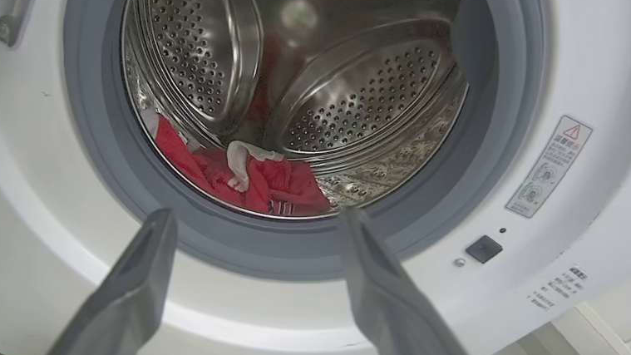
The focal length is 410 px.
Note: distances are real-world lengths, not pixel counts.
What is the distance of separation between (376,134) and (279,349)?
0.46 meters

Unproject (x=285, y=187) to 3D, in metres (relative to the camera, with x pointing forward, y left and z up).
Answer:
(0.573, 0.044, -0.015)

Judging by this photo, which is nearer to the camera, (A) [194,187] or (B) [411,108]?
(A) [194,187]

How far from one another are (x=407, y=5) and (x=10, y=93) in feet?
1.81

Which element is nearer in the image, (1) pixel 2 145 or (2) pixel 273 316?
(1) pixel 2 145

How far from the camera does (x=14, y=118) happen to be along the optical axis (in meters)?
0.31

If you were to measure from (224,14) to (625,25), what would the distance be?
53.1cm

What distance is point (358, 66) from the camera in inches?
27.51

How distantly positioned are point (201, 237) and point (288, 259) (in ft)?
0.28

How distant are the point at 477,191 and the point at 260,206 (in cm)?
29.1

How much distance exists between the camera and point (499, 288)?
377mm

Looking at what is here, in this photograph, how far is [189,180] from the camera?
441 millimetres

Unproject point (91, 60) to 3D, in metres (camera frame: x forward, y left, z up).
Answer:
(0.288, 0.166, 0.088)

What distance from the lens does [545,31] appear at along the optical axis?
28.5 centimetres

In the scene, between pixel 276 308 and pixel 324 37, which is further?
pixel 324 37

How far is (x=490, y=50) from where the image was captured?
0.31 m

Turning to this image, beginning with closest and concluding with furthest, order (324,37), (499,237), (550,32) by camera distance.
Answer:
(550,32) < (499,237) < (324,37)

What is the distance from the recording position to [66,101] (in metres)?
0.30

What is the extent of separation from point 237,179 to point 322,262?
0.733 ft

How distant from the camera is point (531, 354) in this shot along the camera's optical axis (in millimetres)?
1641

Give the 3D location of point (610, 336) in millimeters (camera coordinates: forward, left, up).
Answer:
(1806, -1229, -667)

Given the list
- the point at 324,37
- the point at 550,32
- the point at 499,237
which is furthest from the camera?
the point at 324,37

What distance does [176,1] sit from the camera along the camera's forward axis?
64.5 cm
